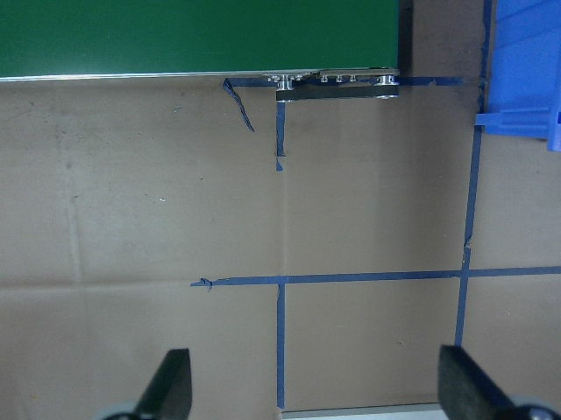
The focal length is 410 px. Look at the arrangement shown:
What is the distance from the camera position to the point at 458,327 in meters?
0.548

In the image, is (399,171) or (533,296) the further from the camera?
(533,296)

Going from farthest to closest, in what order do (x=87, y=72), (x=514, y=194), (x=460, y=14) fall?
1. (x=514, y=194)
2. (x=460, y=14)
3. (x=87, y=72)

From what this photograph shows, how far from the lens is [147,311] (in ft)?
1.694

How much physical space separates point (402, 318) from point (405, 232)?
0.119m

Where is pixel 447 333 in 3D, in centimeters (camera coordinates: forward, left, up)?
(54.9, -22.3, -16.7)

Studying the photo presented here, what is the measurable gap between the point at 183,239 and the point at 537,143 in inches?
17.83

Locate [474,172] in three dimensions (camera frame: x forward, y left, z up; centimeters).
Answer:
(50.6, -23.9, 4.6)

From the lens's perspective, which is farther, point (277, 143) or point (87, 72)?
point (277, 143)

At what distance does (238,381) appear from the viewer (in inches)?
21.45

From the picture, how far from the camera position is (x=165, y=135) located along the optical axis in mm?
473

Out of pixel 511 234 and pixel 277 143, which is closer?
pixel 277 143

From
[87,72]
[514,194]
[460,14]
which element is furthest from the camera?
[514,194]

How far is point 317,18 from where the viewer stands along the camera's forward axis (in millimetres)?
388

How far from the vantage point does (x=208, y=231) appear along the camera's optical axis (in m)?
0.500

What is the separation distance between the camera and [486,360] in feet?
1.843

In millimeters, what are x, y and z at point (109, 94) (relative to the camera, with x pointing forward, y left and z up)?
(459, 195, 131)

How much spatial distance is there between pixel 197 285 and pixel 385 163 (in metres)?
0.278

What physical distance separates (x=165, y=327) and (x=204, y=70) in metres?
0.323

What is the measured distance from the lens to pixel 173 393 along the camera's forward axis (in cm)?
12.4

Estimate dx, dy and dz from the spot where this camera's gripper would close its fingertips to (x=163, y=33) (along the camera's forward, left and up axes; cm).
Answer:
(22.3, 12.4, 22.4)

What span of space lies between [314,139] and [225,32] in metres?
0.159

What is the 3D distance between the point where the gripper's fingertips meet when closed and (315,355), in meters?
0.408

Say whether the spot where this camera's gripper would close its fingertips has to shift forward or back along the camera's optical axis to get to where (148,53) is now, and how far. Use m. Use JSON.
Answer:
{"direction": "forward", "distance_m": 0.225}

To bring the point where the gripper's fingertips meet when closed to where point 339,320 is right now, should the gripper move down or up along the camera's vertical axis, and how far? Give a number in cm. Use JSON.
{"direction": "down", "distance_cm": 8.8}

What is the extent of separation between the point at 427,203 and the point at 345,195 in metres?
0.104

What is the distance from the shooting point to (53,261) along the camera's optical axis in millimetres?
495
